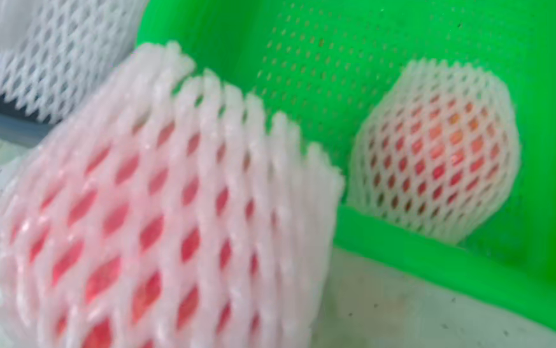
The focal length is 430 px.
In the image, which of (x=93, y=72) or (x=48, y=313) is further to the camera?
(x=93, y=72)

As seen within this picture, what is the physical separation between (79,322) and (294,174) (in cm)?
4.7

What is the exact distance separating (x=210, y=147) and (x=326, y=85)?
0.216 metres

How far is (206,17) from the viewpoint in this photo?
0.210m

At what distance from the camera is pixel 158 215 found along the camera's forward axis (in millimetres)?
72

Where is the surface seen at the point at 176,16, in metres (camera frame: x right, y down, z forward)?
(-0.046, -0.066, 0.182)

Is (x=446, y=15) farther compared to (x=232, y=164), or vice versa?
(x=446, y=15)

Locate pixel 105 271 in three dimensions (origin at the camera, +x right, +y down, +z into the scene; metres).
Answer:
(-0.028, 0.015, 0.067)

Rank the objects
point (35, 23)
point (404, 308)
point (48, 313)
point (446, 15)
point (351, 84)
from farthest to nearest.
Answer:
point (446, 15) → point (351, 84) → point (404, 308) → point (35, 23) → point (48, 313)

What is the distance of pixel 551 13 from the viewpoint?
0.327 metres

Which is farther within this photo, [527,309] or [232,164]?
[527,309]

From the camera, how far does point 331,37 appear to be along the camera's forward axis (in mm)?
298

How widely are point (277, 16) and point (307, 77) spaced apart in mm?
48

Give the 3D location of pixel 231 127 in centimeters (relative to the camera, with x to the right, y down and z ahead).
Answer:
(-1.0, -0.9, 8.3)

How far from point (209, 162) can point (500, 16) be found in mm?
310

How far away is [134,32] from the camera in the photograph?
210mm

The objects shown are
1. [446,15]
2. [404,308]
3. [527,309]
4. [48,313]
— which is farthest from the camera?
[446,15]

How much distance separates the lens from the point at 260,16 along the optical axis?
29.0 centimetres

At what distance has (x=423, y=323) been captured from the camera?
0.257m

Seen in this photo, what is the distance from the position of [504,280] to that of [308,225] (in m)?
0.104

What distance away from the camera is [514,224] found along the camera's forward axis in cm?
27.7

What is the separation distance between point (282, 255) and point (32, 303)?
4.4 centimetres

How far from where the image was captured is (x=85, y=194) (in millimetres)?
71
